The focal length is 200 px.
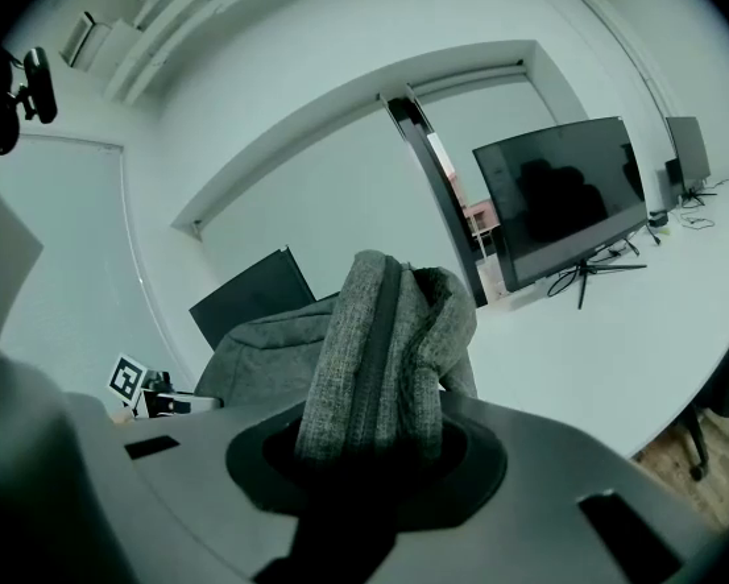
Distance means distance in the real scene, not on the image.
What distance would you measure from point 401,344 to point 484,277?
983 millimetres

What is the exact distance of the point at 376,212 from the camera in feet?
2.66

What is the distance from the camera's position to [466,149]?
2.316ft

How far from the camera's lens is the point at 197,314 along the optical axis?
0.71 m

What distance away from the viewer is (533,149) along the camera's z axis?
0.33 metres

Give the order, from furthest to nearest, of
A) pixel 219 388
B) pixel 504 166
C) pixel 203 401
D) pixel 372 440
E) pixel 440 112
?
pixel 440 112 > pixel 504 166 > pixel 219 388 > pixel 203 401 > pixel 372 440

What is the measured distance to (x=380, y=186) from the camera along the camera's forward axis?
782 millimetres

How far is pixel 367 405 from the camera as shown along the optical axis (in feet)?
0.23

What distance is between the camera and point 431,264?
819 millimetres

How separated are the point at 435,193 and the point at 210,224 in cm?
124.5

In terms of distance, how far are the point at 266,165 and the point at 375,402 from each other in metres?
1.14

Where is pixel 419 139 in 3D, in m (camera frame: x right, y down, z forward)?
(0.249, -0.702, 0.758)

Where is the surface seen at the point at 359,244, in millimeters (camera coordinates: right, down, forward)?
(-24, -207, 855)

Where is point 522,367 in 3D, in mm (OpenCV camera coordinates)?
(321, 155, 327)

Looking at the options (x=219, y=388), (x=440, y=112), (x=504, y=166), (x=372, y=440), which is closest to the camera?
(x=372, y=440)

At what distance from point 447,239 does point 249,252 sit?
97.5cm

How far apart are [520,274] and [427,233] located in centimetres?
43.6

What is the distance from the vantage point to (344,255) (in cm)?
87.9

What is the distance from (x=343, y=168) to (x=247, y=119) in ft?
1.74

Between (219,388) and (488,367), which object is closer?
(219,388)

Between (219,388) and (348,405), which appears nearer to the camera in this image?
(348,405)

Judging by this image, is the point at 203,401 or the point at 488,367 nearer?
the point at 203,401

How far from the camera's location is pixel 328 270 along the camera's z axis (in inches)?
35.83
